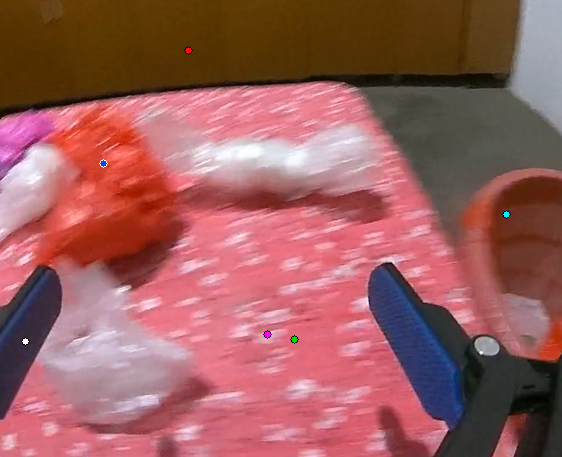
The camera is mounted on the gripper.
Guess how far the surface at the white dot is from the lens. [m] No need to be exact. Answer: 0.08 m
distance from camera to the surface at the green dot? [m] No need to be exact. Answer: 0.21 m
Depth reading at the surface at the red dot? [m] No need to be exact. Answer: 1.47 m
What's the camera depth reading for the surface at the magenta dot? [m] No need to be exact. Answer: 0.21 m
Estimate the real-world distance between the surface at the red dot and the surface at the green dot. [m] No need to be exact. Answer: 1.57 m
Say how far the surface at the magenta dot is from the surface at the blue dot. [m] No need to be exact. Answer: 0.17 m
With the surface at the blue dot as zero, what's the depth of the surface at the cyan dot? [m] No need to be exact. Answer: 0.07 m
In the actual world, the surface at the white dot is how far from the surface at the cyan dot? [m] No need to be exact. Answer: 0.38 m
